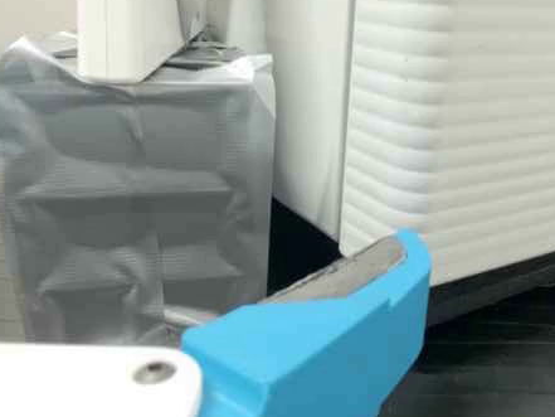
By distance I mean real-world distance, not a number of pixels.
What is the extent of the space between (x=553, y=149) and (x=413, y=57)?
0.067 meters

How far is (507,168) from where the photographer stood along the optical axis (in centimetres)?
17.0

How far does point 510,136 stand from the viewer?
0.165m

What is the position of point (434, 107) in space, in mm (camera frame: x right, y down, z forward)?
(44, -28, 149)

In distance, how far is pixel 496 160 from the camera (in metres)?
0.167

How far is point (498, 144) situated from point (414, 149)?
0.030 metres

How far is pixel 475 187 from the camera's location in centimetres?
16.8

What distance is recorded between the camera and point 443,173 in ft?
0.523

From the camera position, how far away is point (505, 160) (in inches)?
6.63

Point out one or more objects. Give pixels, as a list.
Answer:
- tape-wrapped block [132,203]

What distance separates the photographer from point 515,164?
6.75 inches

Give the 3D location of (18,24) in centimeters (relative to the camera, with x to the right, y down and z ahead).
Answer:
(-24.2, -17.4, 53.8)

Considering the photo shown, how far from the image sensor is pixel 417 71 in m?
0.146
